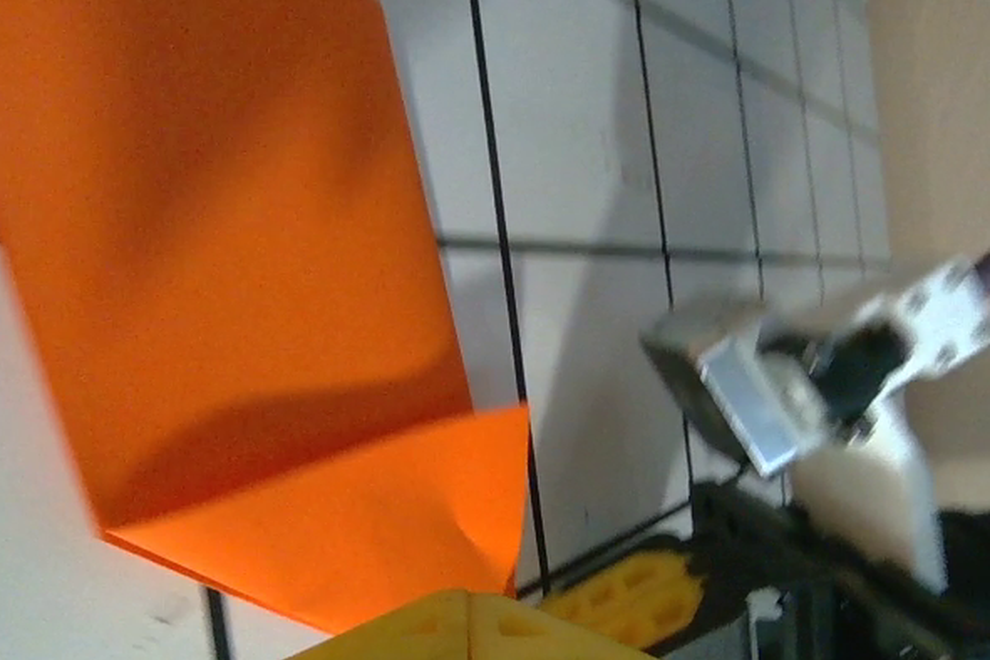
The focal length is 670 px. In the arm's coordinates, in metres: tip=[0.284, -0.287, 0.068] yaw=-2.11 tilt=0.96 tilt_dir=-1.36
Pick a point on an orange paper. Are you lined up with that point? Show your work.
Orange paper: pixel (191, 146)
Spot straight below the gripper: (273, 585)
Offset right in the picture ≈ -0.019 m
Offset up in the picture ≈ 0.084 m
Picture right, in the arm's axes = (cos(yaw), sin(yaw)) = (cos(-2.11), sin(-2.11)) = (-0.513, -0.858)
Picture up, in the arm's axes = (-sin(yaw), cos(yaw)) = (0.858, -0.513)
Move = offset right × picture right + offset up × picture up = -0.019 × (-0.513, -0.858) + 0.084 × (0.858, -0.513) = (0.082, -0.027) m
Target = tip + move = (0.284, -0.287) + (0.082, -0.027) = (0.366, -0.314) m
Distance to move = √(0.082² + (-0.027)²) = 0.086 m
Lined up (within 0.02 m)? 0.086 ≥ 0.02, so no
